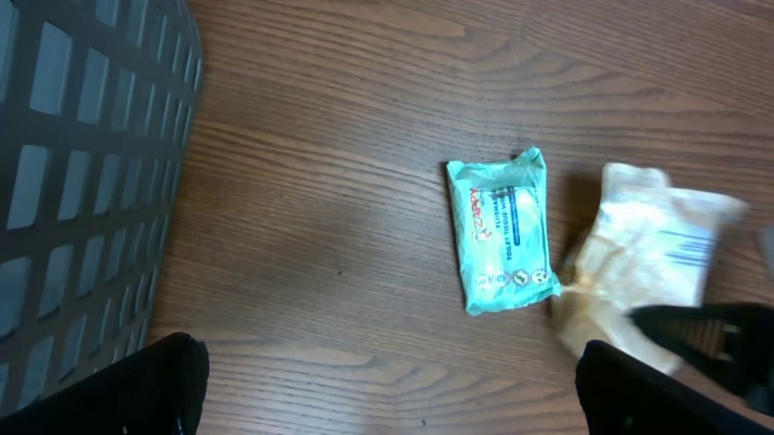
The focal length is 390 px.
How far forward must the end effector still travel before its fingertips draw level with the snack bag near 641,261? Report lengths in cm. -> 19.9 centimetres.
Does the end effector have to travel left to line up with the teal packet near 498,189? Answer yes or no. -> No.
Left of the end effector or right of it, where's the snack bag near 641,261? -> Right.
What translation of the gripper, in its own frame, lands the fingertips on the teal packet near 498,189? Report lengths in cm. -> 8.7 centimetres right, 4.3 centimetres down, 21.9 centimetres forward.
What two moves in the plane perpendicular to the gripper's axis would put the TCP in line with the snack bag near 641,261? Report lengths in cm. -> 20.5 centimetres right, 9.8 centimetres down.
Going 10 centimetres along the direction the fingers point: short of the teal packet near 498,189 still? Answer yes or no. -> Yes.
